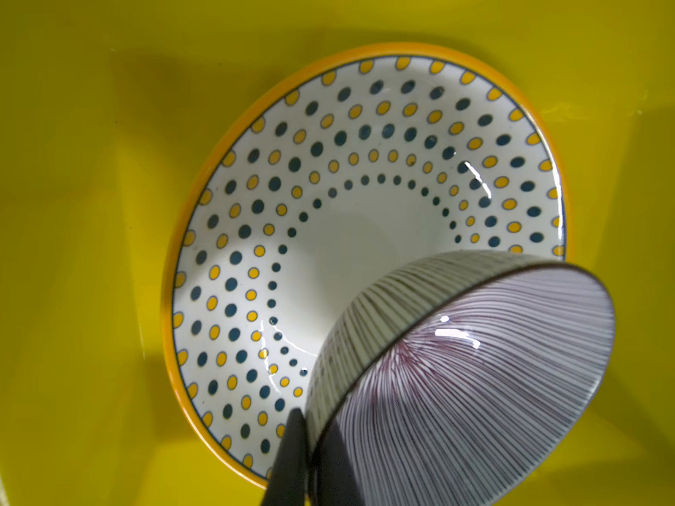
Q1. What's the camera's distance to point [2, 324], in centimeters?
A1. roughly 6.6 cm

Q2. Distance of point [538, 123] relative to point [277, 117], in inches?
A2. roughly 4.6 in

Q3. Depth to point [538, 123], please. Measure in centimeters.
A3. roughly 14.0 cm

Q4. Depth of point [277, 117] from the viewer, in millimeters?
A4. roughly 102 mm

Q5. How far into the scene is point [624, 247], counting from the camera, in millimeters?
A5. roughly 233 mm

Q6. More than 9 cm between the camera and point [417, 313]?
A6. no

